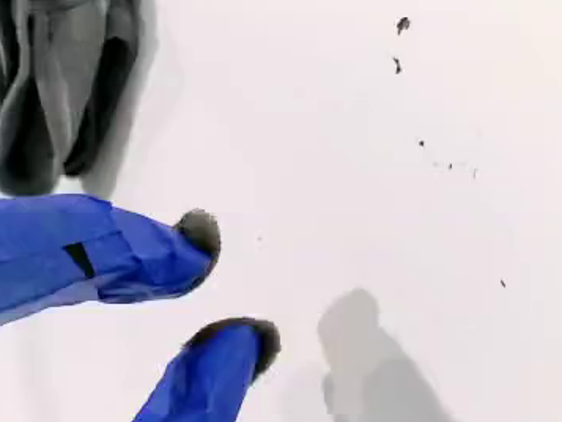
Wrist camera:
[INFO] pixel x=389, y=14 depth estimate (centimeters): 15.9
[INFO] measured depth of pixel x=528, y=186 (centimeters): 11.8
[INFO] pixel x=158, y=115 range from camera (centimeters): 25.7
